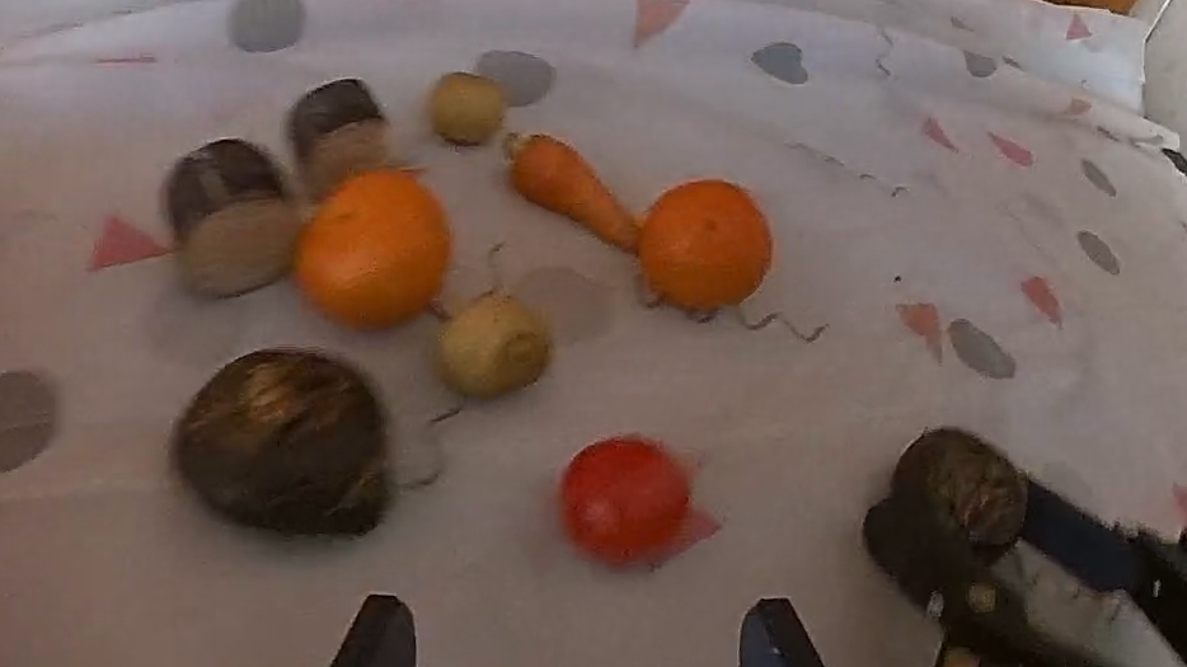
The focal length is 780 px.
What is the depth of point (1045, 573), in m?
0.203
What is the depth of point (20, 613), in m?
0.130
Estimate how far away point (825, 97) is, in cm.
33.6
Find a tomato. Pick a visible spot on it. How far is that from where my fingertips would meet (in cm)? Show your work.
Where the fingertips would meet: at (572, 608), depth ≈ 13.1 cm
Tomato: at (623, 497), depth ≈ 16.4 cm
Forward = object depth − fingertip depth = 16.4 − 13.1 = 3.3 cm
Right of the fingertips ≈ 1.1 cm
Down from the fingertips ≈ -1.5 cm
Total distance = √(forward² + right² + down²) = √(3.3² + 1.1² + (-1.5)²) = 3.8 cm
